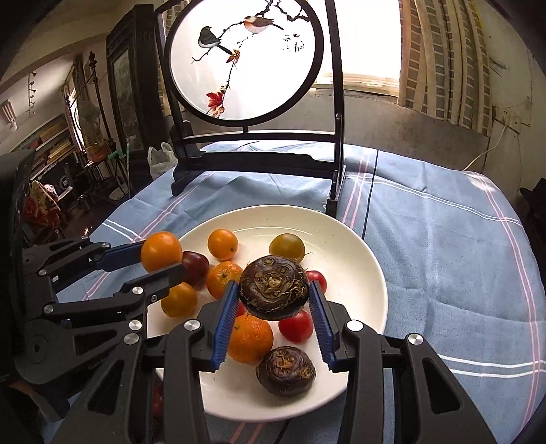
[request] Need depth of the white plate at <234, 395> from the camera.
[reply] approx. 13.5 centimetres
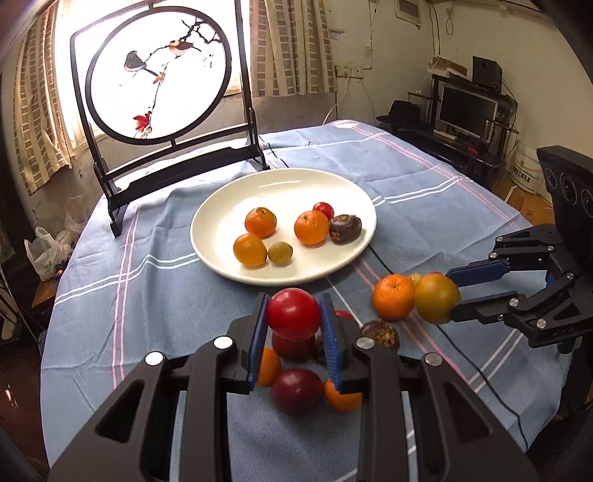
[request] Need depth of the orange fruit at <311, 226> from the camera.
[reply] approx. 27.0 centimetres
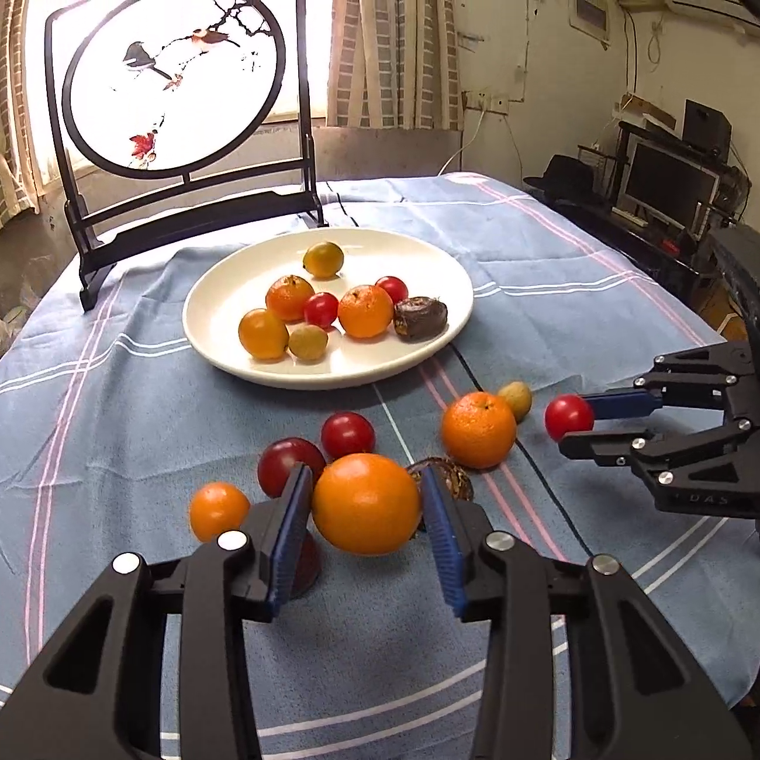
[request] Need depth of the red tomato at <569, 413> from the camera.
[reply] approx. 17.7 centimetres
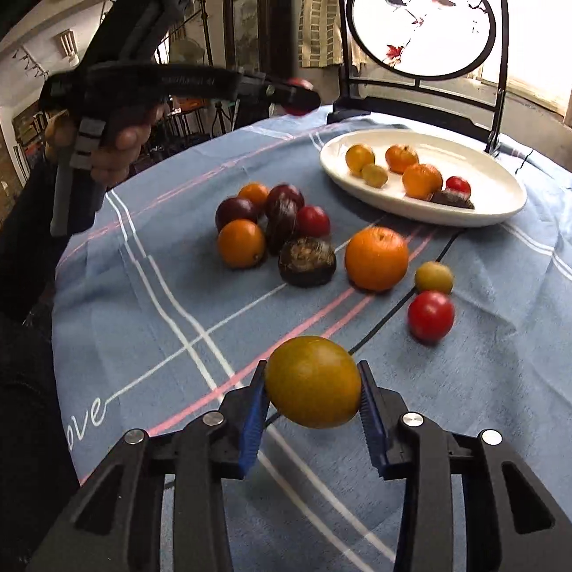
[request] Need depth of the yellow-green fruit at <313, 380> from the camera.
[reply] approx. 8.9 centimetres
